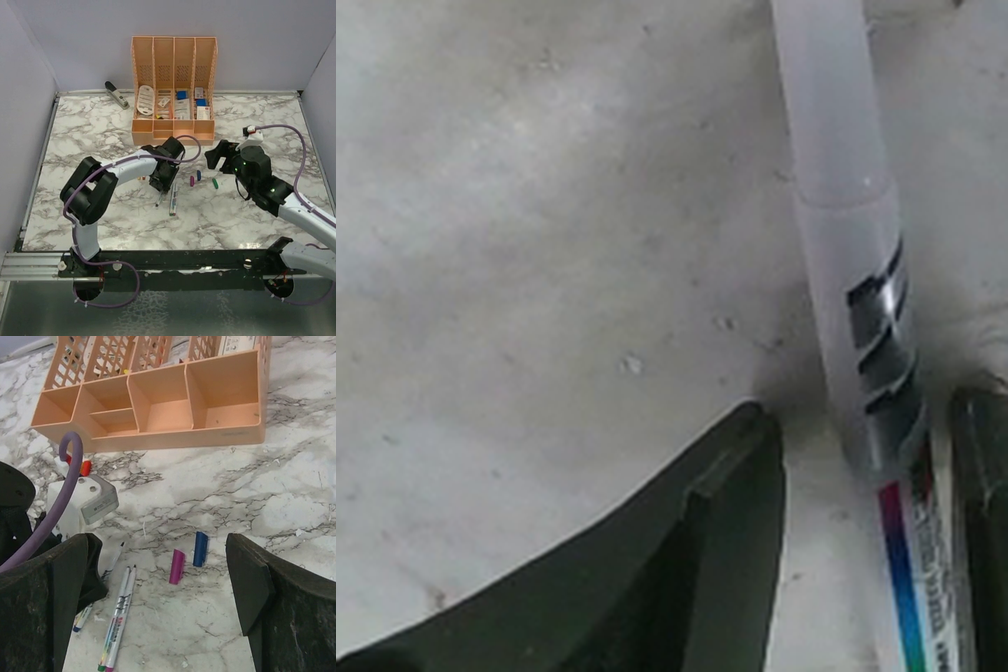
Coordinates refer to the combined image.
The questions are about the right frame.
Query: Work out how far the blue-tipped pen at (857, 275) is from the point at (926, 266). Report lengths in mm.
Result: Around 11 mm, point to point.
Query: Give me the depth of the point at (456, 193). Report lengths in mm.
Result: It's about 136 mm away.
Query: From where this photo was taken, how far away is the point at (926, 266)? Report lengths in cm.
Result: Looks like 13.5 cm.
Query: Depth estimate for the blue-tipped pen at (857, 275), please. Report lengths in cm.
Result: I'd estimate 12.9 cm.
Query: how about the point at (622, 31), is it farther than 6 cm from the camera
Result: Yes.
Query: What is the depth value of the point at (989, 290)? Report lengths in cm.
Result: 13.6 cm, roughly.
